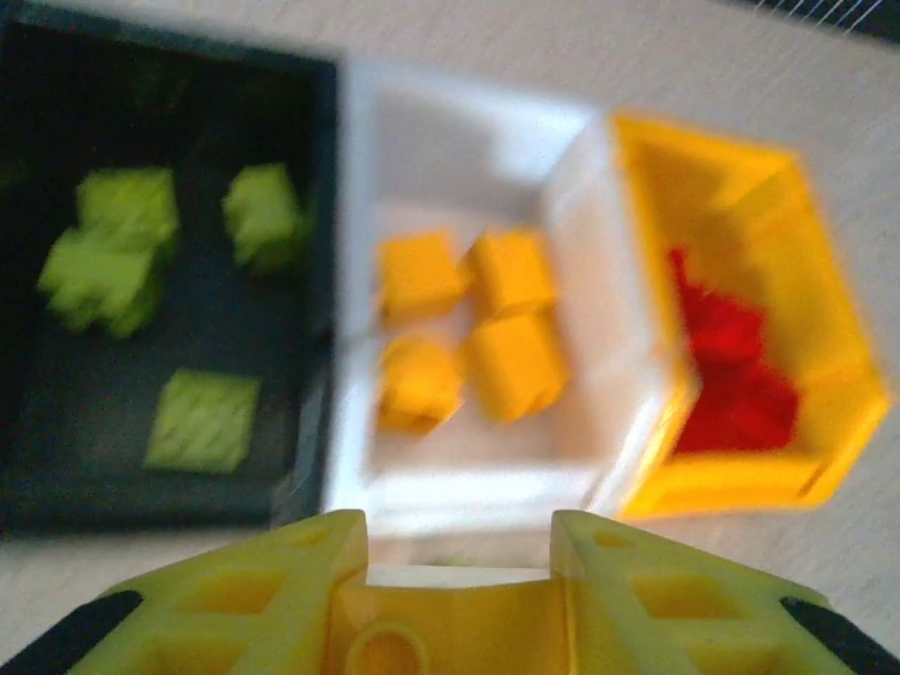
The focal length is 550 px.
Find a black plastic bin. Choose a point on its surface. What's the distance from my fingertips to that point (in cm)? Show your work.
Where the fingertips would meet: pixel (457, 537), depth ~ 9.3 cm
Black plastic bin: pixel (99, 92), depth ~ 21.6 cm
Forward = object depth - fingertip depth = 21.6 - 9.3 = 12.3 cm
Right of the fingertips ~ -14.1 cm
Down from the fingertips ~ -13.2 cm
Straight-line distance = sqrt(forward**2 + right**2 + down**2) = sqrt(12.3**2 + (-14.1)**2 + (-13.2)**2) = 22.9 cm
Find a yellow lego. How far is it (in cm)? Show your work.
Pixel: (423, 280)
Edges: (414, 235), (428, 317)
Span in the image = sqrt((428 - 414)**2 + (317 - 235)**2) = 83 px
Real span ~ 3.8 cm
Distance = focal length * real span / span in the image = 550 * 3.8 / 83 = 25.2 cm
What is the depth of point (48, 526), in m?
0.167
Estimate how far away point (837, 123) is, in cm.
46.5
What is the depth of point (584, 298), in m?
0.245
